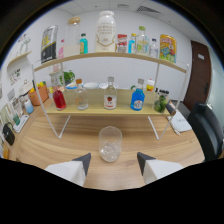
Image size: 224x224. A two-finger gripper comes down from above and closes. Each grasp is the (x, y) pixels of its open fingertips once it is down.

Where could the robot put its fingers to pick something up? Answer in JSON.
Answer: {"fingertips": [[96, 140], [124, 140]]}

